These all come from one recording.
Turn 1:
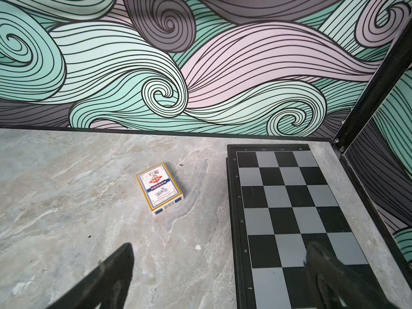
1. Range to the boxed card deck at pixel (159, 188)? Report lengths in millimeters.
330 mm
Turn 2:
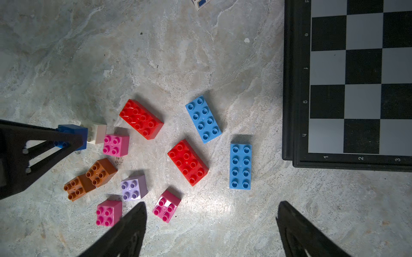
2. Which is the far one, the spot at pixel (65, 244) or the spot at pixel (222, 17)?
the spot at pixel (65, 244)
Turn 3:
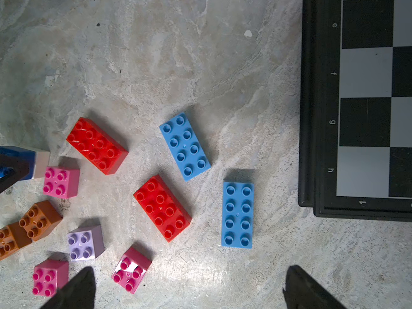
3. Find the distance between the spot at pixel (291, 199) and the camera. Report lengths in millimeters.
234 mm
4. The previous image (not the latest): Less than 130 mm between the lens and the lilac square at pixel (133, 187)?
no
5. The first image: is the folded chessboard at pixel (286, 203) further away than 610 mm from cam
no
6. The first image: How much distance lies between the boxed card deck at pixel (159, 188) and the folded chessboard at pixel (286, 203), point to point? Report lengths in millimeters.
227 mm
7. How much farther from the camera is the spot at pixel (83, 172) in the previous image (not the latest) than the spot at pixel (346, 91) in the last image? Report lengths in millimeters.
73 mm
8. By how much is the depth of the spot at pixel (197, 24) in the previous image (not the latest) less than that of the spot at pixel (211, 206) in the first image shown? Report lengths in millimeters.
88 mm
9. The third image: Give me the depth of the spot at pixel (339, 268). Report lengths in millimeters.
232 mm
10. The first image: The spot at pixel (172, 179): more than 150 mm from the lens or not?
yes
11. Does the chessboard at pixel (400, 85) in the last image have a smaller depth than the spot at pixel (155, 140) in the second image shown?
yes
